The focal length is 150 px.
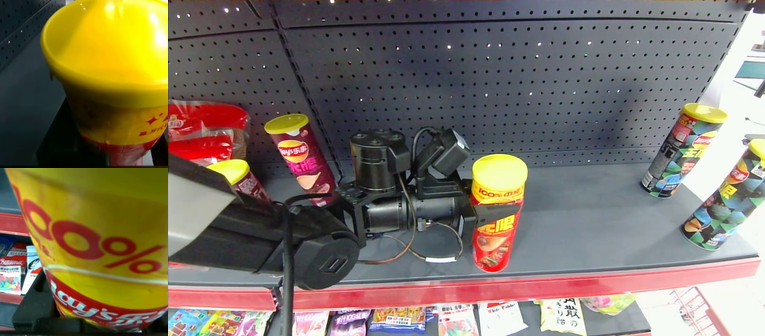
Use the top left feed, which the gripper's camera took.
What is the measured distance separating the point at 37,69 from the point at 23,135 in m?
0.160

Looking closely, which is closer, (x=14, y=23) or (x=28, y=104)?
(x=28, y=104)

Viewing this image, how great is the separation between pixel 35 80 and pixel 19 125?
0.107 meters

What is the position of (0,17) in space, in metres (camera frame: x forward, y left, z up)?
(0.350, 0.176, 0.140)

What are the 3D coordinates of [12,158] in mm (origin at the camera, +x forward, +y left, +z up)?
(235, 104, -109)

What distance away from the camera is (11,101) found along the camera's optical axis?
0.306 meters

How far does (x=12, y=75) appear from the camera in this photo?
358 mm

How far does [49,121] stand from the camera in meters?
0.271

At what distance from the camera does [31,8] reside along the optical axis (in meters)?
0.438

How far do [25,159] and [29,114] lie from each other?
7.5 cm

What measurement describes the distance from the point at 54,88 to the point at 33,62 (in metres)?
0.108

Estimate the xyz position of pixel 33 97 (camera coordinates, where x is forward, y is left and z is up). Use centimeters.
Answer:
(30.8, 9.5, -2.7)

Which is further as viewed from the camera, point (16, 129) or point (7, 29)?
point (7, 29)

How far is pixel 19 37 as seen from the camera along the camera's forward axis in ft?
1.363

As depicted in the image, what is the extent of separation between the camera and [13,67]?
377 millimetres

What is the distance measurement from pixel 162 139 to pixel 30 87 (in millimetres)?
298

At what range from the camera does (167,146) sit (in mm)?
65

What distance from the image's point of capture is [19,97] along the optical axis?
311 mm

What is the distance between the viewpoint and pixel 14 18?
0.389m

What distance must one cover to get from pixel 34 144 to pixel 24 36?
0.299 metres
